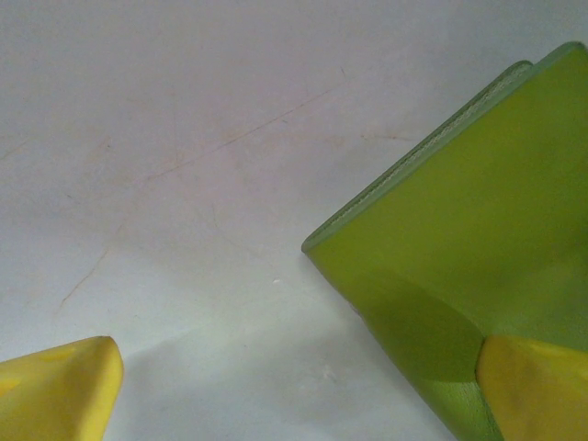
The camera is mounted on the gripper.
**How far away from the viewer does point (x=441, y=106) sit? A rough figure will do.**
10 cm

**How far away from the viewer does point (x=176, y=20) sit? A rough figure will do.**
10 cm

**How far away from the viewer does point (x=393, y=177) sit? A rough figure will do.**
9 cm

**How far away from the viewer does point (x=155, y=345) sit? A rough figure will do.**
11 cm

